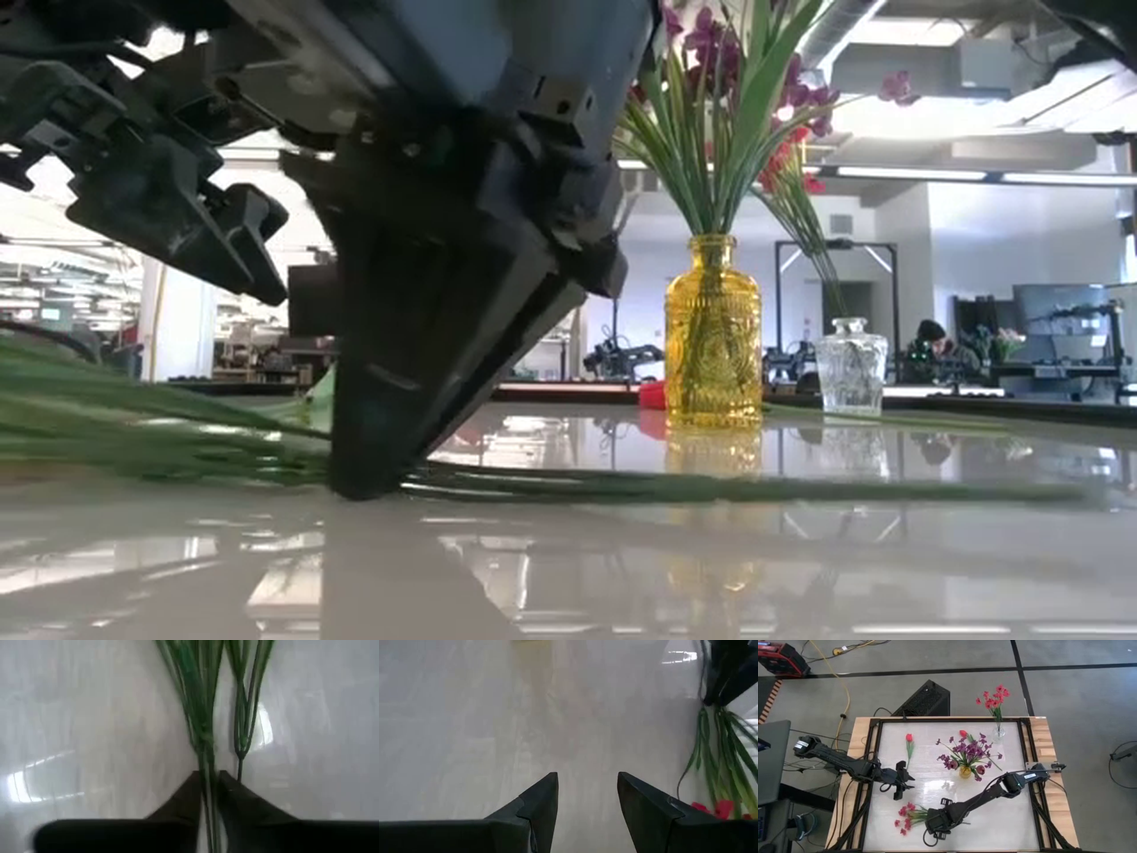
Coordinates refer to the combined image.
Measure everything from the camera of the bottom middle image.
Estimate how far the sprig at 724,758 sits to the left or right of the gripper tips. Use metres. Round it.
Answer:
right: 0.16
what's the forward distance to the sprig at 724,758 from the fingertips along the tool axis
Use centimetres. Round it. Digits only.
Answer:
10
